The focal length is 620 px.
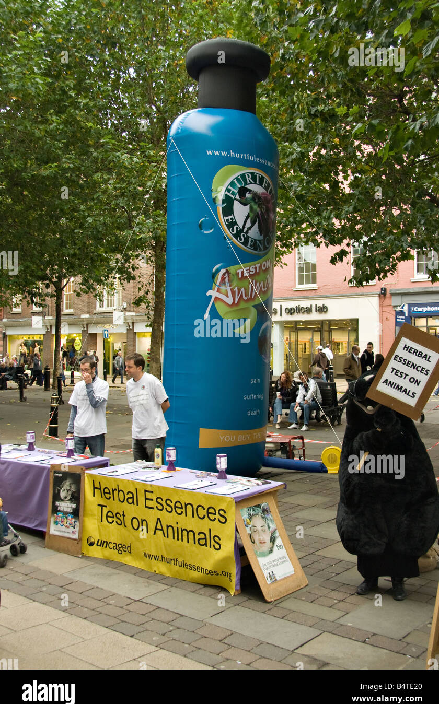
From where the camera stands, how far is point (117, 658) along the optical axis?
155 inches

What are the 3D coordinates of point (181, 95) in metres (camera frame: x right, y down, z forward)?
(-1.05, -7.13, 17.19)

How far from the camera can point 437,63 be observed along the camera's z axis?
647 cm

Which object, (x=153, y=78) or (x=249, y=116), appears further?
(x=153, y=78)

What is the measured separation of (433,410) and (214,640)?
15.9m

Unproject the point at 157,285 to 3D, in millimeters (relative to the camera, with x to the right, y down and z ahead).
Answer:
(-1911, -2024, 18920)

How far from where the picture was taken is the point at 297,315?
3296cm

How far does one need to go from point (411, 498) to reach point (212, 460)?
146 inches

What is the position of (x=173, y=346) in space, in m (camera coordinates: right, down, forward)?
(-0.63, -0.07, 8.37)

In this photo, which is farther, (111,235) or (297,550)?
(111,235)

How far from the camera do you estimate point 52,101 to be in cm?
1630

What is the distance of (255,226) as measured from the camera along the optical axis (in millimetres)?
8307

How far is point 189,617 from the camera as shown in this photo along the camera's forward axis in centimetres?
460

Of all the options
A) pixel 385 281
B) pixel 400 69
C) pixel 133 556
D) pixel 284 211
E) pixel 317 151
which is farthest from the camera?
pixel 385 281

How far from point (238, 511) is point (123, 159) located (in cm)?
1268

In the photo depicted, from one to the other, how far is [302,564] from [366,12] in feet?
22.0

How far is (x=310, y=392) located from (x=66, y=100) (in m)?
10.1

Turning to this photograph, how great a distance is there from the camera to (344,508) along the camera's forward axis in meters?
4.98

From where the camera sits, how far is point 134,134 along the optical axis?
1798 centimetres

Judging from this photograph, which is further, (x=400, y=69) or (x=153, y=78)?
(x=153, y=78)

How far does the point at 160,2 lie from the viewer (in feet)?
55.7

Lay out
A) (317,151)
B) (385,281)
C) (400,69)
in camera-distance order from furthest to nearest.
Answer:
(385,281) > (317,151) > (400,69)

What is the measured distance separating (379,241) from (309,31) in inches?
143
